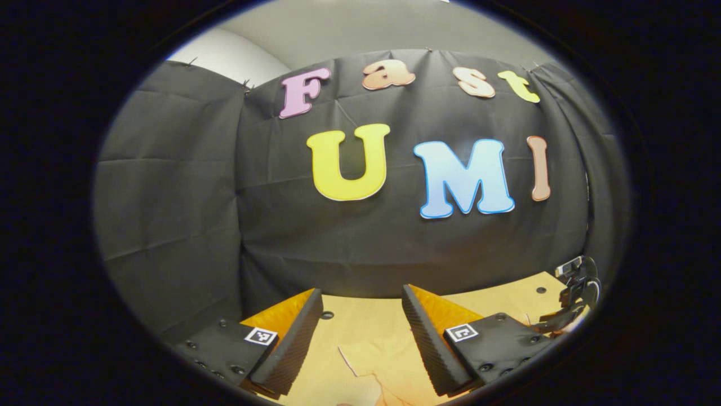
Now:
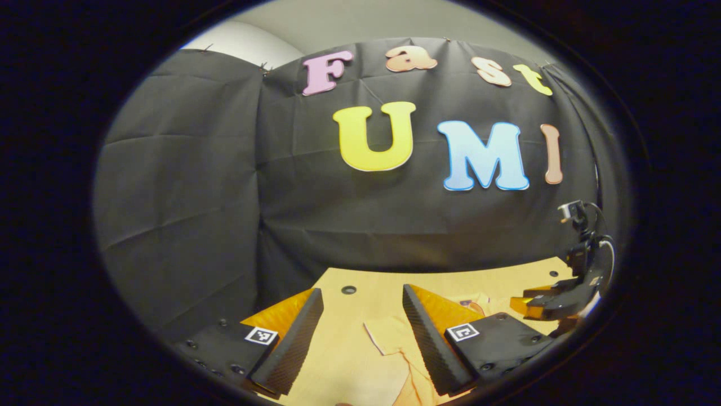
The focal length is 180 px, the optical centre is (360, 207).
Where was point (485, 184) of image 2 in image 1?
[466, 209]
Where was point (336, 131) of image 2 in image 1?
[309, 157]
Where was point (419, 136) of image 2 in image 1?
[395, 160]
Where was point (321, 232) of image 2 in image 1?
[298, 260]
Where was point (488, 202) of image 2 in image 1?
[469, 228]
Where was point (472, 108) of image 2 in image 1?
[451, 125]
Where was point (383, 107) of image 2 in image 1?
[356, 130]
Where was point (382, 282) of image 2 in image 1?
[359, 308]
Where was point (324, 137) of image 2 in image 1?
[298, 164]
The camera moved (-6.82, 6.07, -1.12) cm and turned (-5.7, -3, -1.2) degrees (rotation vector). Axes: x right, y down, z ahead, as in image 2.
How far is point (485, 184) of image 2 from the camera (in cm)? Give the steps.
In image 1: (466, 209)
Lens distortion: too large to triangulate
Depth by eye ≈ 59.7 cm
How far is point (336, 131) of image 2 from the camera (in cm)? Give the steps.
In image 1: (309, 157)
Lens distortion: too large to triangulate
Depth by eye ≈ 73.9 cm
